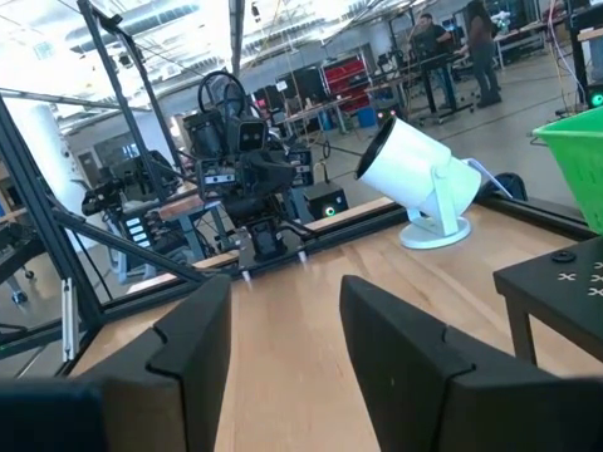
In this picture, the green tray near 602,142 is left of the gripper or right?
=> right
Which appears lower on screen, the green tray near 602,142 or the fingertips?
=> the fingertips
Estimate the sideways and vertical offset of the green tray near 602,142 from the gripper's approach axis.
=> right: 13.4 cm, up: 2.8 cm
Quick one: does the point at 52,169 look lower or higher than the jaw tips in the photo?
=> higher
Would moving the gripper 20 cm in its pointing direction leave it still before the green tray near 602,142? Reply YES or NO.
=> NO
